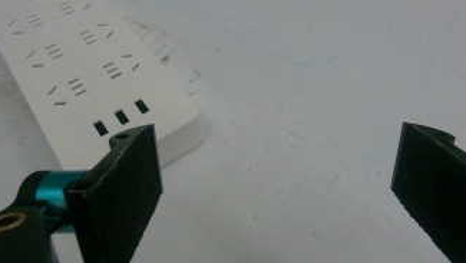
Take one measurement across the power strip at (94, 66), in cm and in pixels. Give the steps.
Physical size: about 8.4 cm
Opposite edges: (29, 101), (140, 42)
Size in pixels = sqrt((140 - 29)^2 + (101 - 42)^2) = 126 px
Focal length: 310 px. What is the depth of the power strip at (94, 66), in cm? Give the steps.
Depth = focal length * physical size / size in pixels = 310 * 8.4 / 126 = 20.7 cm
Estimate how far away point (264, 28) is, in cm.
28.5
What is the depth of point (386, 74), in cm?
26.0
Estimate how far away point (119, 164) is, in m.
0.082
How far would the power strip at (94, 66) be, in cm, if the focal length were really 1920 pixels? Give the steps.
Depth = focal length * physical size / size in pixels = 1920 * 8.4 / 126 = 128.0 cm
